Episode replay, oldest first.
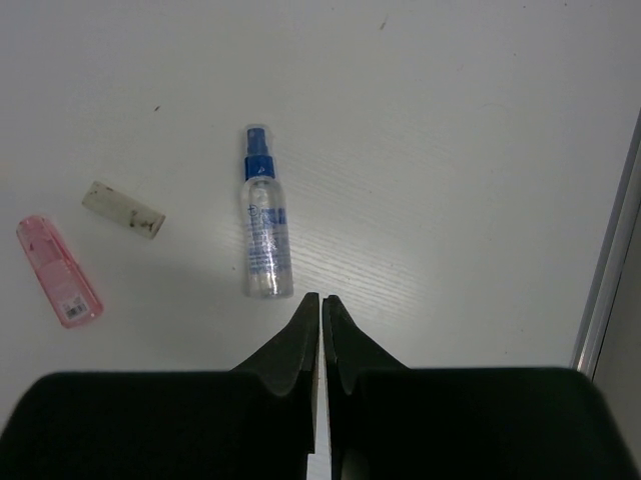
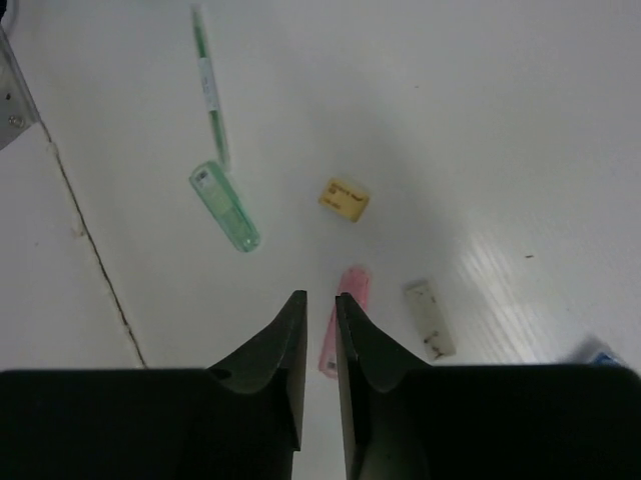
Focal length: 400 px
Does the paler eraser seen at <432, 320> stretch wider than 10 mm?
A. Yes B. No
A
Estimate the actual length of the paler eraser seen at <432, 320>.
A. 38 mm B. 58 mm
B
